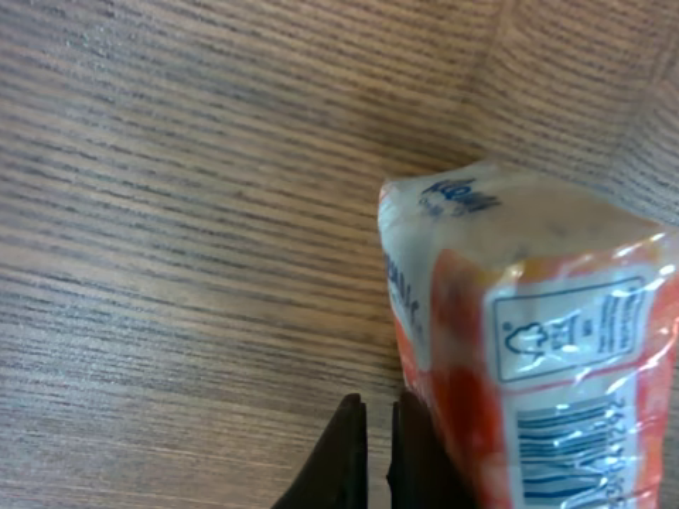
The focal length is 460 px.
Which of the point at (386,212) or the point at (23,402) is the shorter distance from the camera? point at (386,212)
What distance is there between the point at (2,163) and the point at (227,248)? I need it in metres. 0.044
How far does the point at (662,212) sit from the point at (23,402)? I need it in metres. 0.155
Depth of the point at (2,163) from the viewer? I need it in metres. 0.093
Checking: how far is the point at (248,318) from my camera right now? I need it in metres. 0.106
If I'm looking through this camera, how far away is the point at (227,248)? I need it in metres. 0.101
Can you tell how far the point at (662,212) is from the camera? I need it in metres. 0.101
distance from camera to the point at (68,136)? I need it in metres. 0.092
